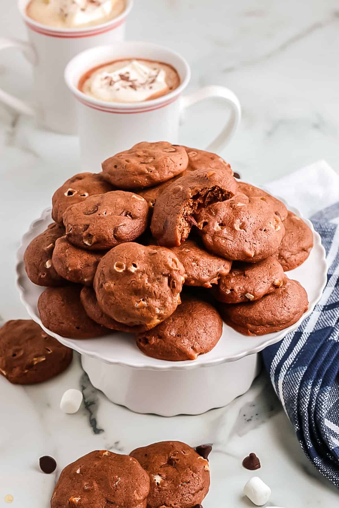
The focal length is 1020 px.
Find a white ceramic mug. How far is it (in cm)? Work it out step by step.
Position in the image: (138, 116)
Edges: (76, 108), (238, 102)
Span in pixels = sqrt((238 - 76)**2 + (108 - 102)**2) = 162 px
Real span ~ 14.1 cm
Depth = focal length * real span / span in pixels = 1020 * 14.1 / 162 = 88.8 cm
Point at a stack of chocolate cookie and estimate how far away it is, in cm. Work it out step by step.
Position in the image: (167, 253)
Edges: (26, 249), (305, 257)
Span in pixels = sqrt((305 - 26)**2 + (257 - 249)**2) = 279 px
Real span ~ 18.4 cm
Depth = focal length * real span / span in pixels = 1020 * 18.4 / 279 = 67.3 cm
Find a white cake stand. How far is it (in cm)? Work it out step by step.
Position in the image: (167, 376)
Edges: (45, 330), (311, 310)
Span in pixels = sqrt((311 - 45)**2 + (330 - 310)**2) = 267 px
Real span ~ 19.2 cm
Depth = focal length * real span / span in pixels = 1020 * 19.2 / 267 = 73.3 cm
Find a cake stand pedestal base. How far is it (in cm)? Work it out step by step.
Position in the image: (173, 385)
Edges: (93, 385), (250, 384)
Span in pixels = sqrt((250 - 93)**2 + (385 - 384)**2) = 157 px
Real span ~ 11.4 cm
Depth = focal length * real span / span in pixels = 1020 * 11.4 / 157 = 74.1 cm
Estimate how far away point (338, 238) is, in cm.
84.7
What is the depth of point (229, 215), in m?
0.678
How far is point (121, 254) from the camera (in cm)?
65.1
